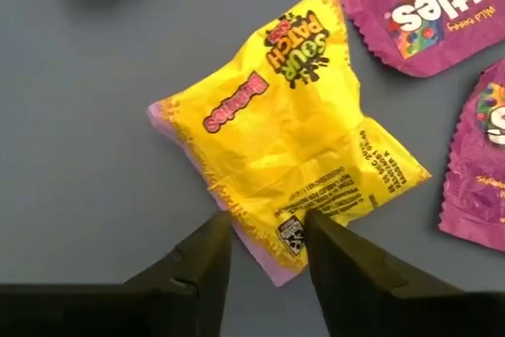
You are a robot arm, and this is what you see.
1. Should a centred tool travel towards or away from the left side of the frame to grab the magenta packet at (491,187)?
away from
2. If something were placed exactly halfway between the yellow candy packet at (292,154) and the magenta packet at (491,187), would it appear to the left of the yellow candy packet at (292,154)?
no
